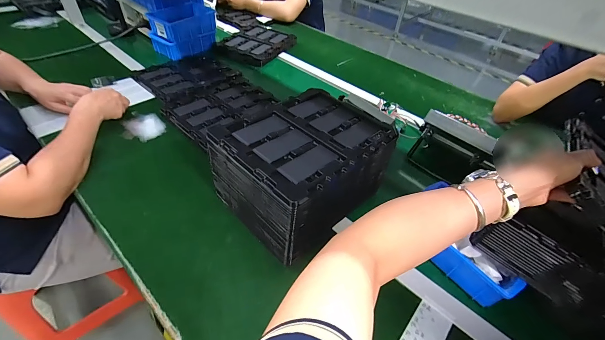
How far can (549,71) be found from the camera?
0.758 meters

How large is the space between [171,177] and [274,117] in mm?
274

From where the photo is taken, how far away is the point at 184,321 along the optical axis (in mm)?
407

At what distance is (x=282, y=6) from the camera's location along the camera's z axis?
122.3 cm

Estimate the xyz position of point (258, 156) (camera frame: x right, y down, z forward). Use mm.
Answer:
(-70, -22, 439)

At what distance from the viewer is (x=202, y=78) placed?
884mm

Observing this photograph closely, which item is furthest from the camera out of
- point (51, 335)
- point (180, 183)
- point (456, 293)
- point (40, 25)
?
point (40, 25)

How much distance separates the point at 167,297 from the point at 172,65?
30.16 inches

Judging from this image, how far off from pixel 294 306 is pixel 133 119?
2.286ft

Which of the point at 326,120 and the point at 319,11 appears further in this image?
the point at 319,11

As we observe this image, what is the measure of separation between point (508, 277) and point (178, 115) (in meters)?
0.757

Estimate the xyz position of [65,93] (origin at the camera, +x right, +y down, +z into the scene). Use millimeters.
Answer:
(-570, -184, 673)

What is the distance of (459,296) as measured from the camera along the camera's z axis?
1.551 feet

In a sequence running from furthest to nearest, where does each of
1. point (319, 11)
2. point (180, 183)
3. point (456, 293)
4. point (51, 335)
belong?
point (319, 11) → point (51, 335) → point (180, 183) → point (456, 293)

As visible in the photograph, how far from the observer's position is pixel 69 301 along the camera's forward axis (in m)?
1.088

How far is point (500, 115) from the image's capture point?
0.820m

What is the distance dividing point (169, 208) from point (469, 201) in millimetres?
506

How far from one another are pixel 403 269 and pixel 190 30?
0.987 meters

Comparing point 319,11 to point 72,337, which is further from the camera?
point 319,11

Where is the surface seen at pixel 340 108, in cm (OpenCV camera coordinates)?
(7.6, -12.4, 56.6)

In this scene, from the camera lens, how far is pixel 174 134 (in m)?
0.688

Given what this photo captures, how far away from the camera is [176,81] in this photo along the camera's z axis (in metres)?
0.852

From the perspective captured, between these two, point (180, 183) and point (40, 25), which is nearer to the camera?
point (180, 183)
